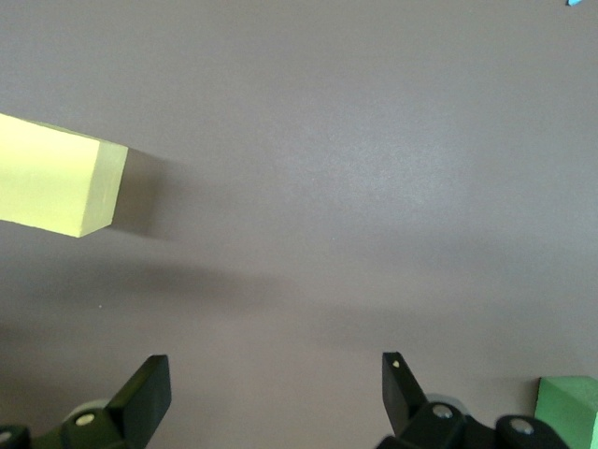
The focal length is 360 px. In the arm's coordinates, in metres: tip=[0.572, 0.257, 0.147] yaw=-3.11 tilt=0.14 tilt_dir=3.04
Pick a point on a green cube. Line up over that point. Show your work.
Green cube: at (567, 399)
Spot straight below the gripper: (262, 272)
Error right in the picture ~ 0.290 m
Error up in the picture ~ -0.136 m
Picture right, in the arm's axes = (cos(yaw), sin(yaw)) = (cos(-3.11), sin(-3.11)) = (-1.000, -0.032)
Picture up, in the arm's axes = (-sin(yaw), cos(yaw)) = (0.032, -1.000)
Move = error right * picture right + error up * picture up = 0.290 * (-1.000, -0.032) + (-0.136) * (0.032, -1.000) = (-0.294, 0.127) m
Goal = tip + move = (0.572, 0.257) + (-0.294, 0.127) = (0.278, 0.384) m
Length of the move = sqrt((-0.294)**2 + 0.127**2) = 0.320 m
Lined up before moving (within 0.02 m)? 0.320 >= 0.02, so no
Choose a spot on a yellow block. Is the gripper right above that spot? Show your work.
Yellow block: at (61, 175)
Spot straight below the gripper: (262, 272)
Error right in the picture ~ -0.125 m
Error up in the picture ~ 0.084 m
Picture right, in the arm's axes = (cos(yaw), sin(yaw)) = (cos(-3.11), sin(-3.11)) = (-1.000, -0.032)
Picture up, in the arm's axes = (-sin(yaw), cos(yaw)) = (0.032, -1.000)
Move = error right * picture right + error up * picture up = -0.125 * (-1.000, -0.032) + 0.084 * (0.032, -1.000) = (0.128, -0.080) m
Goal = tip + move = (0.572, 0.257) + (0.128, -0.080) = (0.700, 0.177) m
Length of the move = sqrt(0.128**2 + (-0.080)**2) = 0.151 m
Lined up (within 0.02 m)? 0.151 >= 0.02, so no
